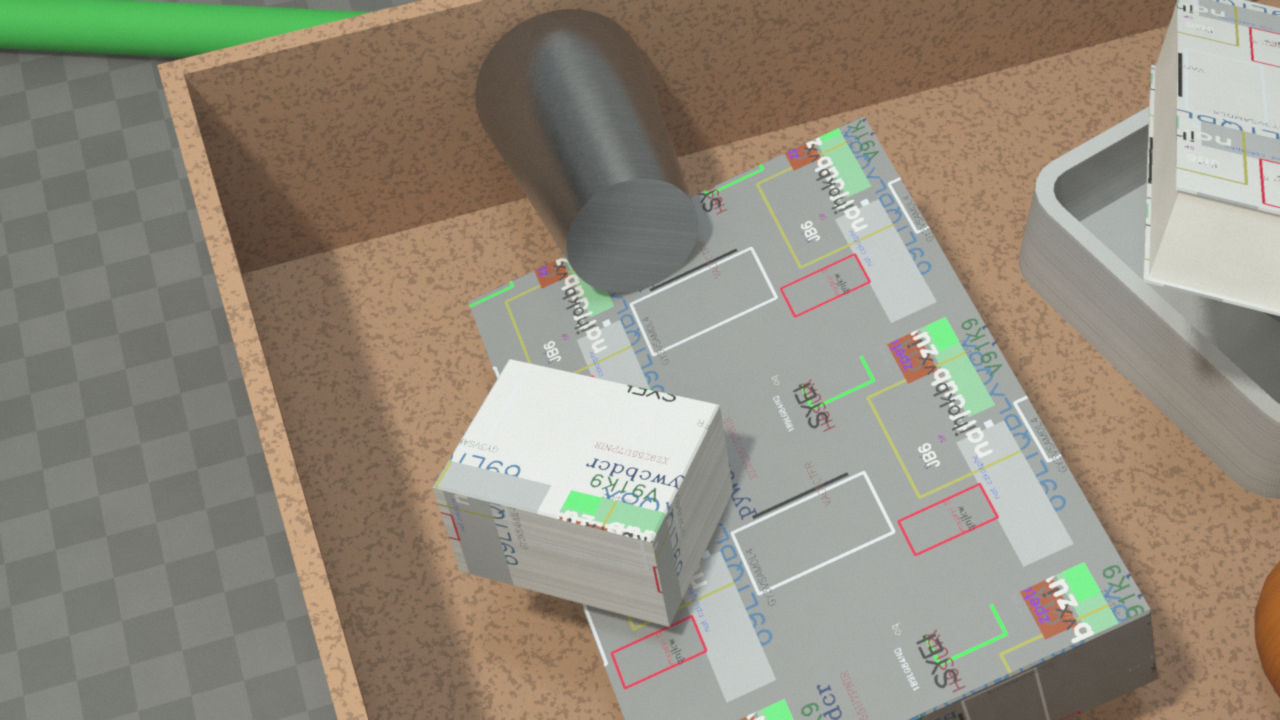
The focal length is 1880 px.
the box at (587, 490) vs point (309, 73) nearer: box at (587, 490)
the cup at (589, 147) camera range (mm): 672
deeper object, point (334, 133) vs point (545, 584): point (334, 133)
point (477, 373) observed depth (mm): 757
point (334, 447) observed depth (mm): 737
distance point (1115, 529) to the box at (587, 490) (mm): 233
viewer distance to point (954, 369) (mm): 637
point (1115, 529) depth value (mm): 710
